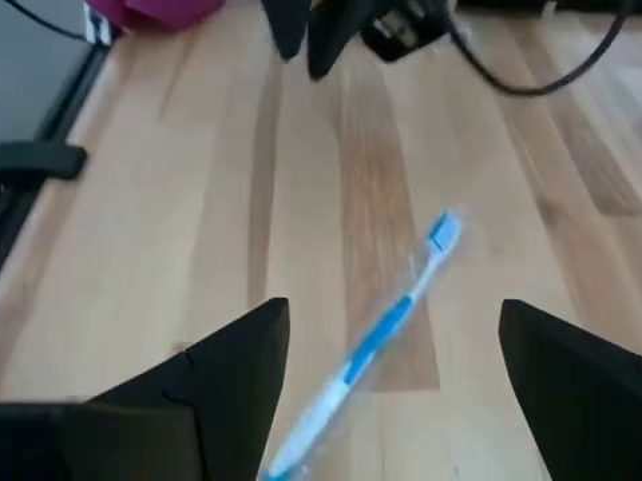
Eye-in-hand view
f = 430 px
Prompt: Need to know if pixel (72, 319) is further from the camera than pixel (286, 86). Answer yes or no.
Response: no

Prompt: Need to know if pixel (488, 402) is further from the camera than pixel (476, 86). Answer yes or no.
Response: no

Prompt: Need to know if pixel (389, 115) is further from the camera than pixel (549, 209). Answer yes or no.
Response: yes

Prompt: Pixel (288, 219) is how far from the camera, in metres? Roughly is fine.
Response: Its depth is about 0.27 m.

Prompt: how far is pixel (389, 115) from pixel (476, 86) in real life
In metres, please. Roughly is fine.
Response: My estimate is 0.09 m.

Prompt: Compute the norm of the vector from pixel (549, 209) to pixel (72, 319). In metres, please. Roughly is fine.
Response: Best guess: 0.29 m.

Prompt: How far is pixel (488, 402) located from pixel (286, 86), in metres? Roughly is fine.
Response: Roughly 0.27 m in a straight line.

